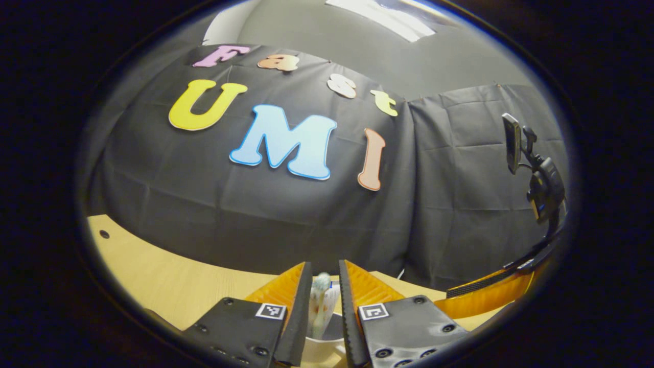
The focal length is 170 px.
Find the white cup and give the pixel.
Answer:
[322, 347]

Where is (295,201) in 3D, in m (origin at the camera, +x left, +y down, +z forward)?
(0.131, 0.058, 0.649)

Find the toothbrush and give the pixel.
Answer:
(321, 299)

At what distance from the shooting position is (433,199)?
32.60 inches

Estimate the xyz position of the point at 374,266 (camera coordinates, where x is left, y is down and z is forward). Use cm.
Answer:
(-26.5, 49.9, 80.7)

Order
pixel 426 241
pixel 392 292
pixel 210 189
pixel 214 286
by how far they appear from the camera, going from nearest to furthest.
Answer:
pixel 392 292, pixel 214 286, pixel 210 189, pixel 426 241

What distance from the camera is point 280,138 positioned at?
0.660 m

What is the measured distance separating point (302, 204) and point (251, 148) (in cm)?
33.9

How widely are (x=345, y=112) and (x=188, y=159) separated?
821 mm

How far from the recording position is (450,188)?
74.8 centimetres

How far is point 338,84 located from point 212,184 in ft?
3.008

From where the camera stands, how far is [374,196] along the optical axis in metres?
0.854

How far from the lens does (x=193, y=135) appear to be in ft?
1.552

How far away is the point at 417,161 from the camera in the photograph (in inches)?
38.49

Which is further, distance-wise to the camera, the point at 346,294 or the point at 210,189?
the point at 210,189

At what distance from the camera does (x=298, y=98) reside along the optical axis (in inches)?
28.17

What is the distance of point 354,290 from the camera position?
0.077 meters

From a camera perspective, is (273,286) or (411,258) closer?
(273,286)

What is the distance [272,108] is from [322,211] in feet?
1.930
